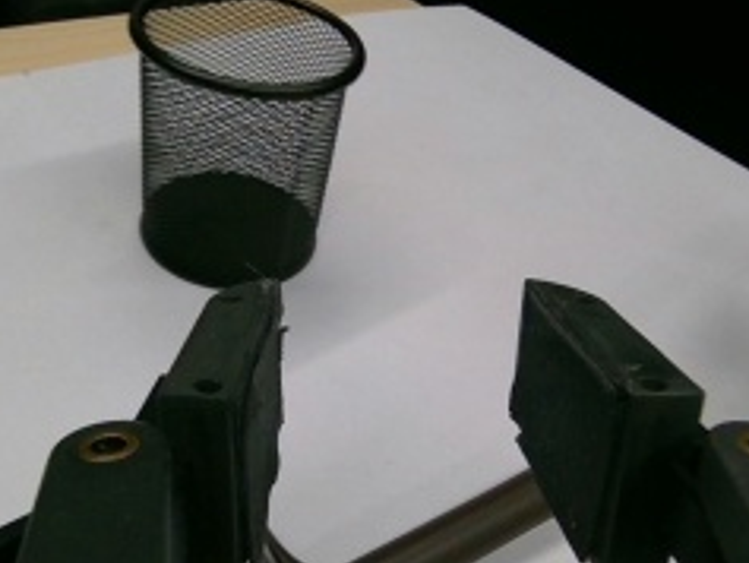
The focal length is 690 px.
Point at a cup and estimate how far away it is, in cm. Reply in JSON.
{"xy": [251, 58], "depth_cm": 31.1}
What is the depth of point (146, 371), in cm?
26.6
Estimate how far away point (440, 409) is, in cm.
28.3
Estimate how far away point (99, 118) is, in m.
0.378
